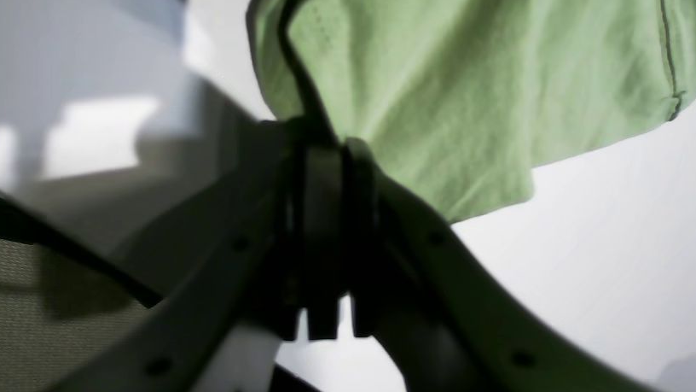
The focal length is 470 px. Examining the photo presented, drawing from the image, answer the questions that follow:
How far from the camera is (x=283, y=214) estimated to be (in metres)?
0.094

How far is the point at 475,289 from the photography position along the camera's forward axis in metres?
0.071

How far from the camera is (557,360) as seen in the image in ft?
0.190

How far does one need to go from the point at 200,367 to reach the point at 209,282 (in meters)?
0.017

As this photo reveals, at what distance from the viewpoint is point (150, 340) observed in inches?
2.38

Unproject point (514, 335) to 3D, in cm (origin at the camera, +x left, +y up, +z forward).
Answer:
(-2.2, -1.8, 6.2)

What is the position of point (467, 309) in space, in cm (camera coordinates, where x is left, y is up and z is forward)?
(-1.7, -1.6, 6.6)

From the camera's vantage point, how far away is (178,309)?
0.066m

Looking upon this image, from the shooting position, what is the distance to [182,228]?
120mm

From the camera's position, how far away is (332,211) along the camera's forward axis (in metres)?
0.096

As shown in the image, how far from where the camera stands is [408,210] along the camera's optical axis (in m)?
0.091

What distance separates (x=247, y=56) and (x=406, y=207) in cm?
5.3

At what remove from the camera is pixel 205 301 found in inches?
2.68

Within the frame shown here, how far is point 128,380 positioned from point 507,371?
4.5 cm

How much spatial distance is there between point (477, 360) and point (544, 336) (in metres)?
0.011

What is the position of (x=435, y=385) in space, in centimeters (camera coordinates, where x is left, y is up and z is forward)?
(-1.4, -3.0, 7.4)
